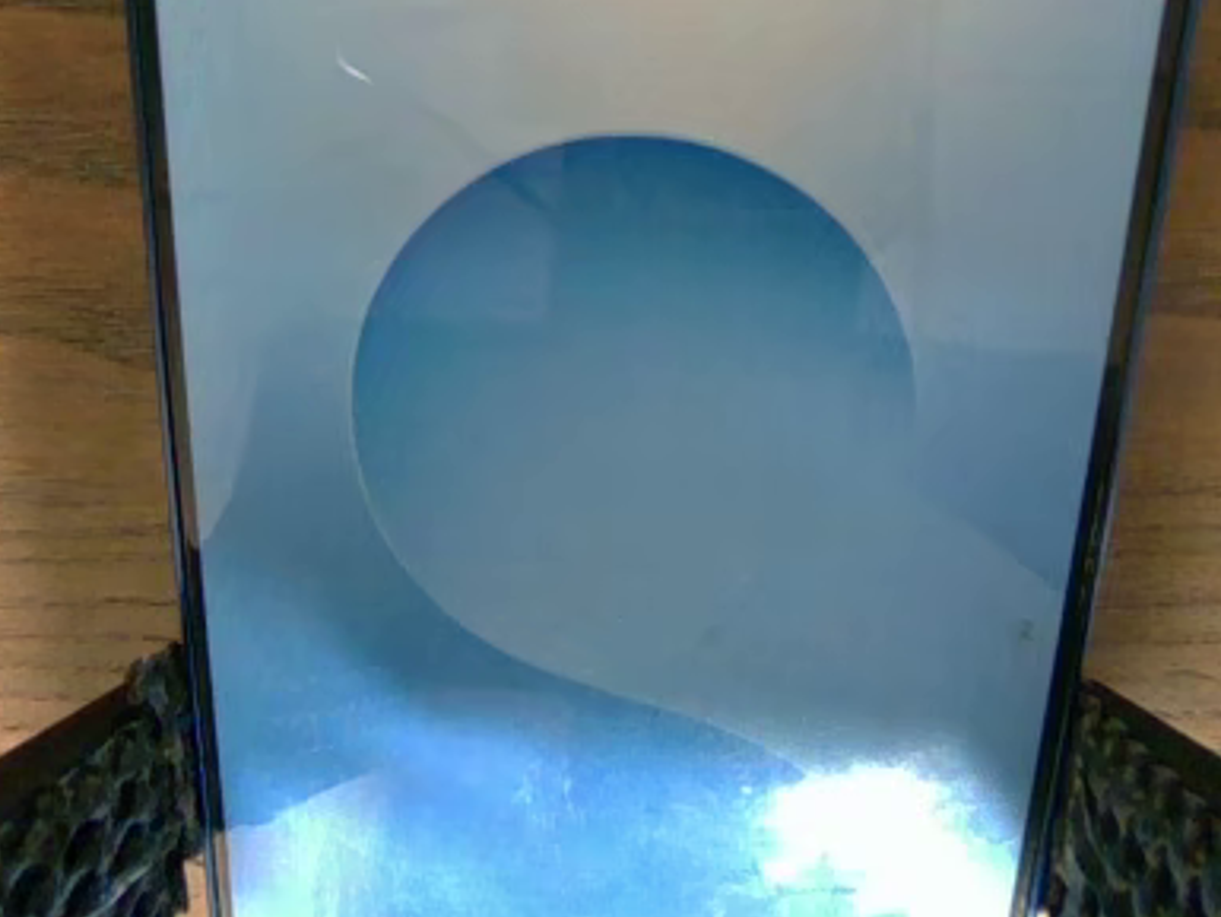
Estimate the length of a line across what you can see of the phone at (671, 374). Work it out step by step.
Physical span ≈ 7.5 cm
Edges: (163, 374), (1127, 374)
Span in the image = 1127 - 163 = 964 px
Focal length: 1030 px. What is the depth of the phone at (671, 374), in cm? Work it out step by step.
Depth = focal length × physical span / span in the image = 1030 × 7.5 / 964 = 8.0 cm
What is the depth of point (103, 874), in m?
0.083
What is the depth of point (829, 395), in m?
0.079
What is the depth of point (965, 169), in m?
0.074
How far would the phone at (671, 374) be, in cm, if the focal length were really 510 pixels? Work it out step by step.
Depth = focal length × physical span / span in the image = 510 × 7.5 / 964 = 4.0 cm
